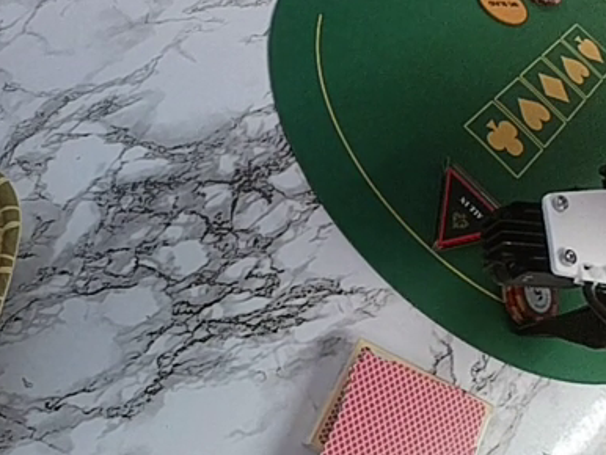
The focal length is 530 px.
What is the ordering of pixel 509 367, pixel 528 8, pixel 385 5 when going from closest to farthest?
pixel 509 367
pixel 385 5
pixel 528 8

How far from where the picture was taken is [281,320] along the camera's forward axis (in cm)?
30.2

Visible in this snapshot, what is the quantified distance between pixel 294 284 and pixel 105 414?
0.436 feet

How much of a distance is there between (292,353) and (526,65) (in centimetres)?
32.1

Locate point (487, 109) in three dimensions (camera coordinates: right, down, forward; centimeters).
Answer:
(14.4, -9.3, 39.2)

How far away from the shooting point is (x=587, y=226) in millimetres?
218

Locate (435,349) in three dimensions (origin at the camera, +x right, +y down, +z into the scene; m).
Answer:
(0.081, 0.072, 0.309)

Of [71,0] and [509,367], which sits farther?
[71,0]

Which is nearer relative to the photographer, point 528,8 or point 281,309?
point 281,309

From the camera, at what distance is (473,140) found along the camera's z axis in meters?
0.38

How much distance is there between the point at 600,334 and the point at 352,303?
5.70 inches

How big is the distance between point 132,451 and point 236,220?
0.492 ft

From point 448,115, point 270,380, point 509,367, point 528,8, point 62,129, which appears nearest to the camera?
point 270,380

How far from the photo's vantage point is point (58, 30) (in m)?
0.37

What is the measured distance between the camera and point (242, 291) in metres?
0.31

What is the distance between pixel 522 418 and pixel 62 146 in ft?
1.14

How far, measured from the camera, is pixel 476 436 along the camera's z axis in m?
0.26

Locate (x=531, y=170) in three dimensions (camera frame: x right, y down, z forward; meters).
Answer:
(0.173, -0.045, 0.375)

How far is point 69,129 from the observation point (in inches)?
13.11

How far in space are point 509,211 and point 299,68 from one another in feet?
0.70

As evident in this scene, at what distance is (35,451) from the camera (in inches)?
9.80

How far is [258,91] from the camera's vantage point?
36.6cm

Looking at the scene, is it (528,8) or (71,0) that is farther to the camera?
(528,8)
